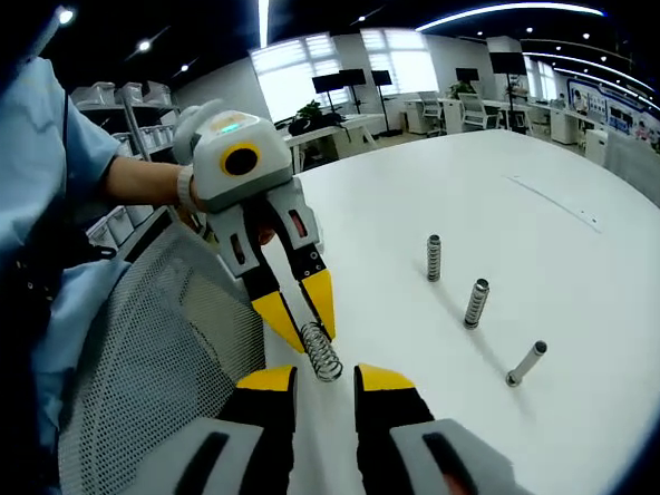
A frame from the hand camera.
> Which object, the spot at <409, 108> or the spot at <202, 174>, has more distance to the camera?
The spot at <409, 108>
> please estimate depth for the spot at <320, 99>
Roughly 152.6 in
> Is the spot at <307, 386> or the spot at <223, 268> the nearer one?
The spot at <307, 386>
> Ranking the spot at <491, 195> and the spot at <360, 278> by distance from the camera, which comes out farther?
The spot at <491, 195>
